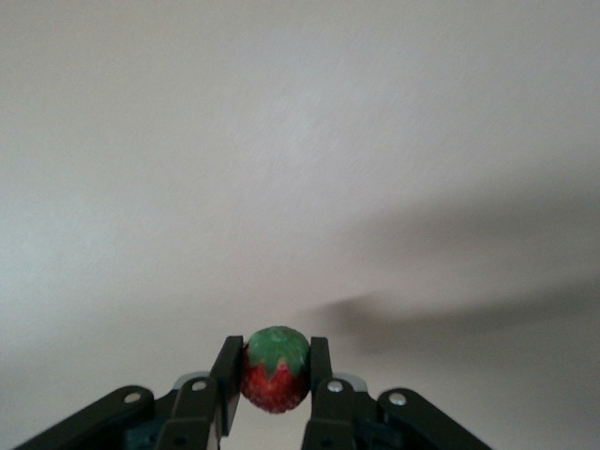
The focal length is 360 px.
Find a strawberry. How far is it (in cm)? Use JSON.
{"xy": [275, 373], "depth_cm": 13.7}
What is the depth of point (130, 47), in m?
0.232
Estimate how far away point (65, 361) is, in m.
0.288
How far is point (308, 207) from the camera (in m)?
0.210
